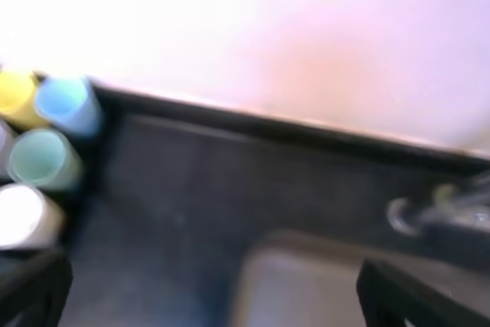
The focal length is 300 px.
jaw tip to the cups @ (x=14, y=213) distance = 35.0 centimeters
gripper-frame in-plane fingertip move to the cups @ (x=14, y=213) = 24.5 centimeters to the left, then 13.9 centimeters down
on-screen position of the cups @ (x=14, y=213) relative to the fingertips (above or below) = above
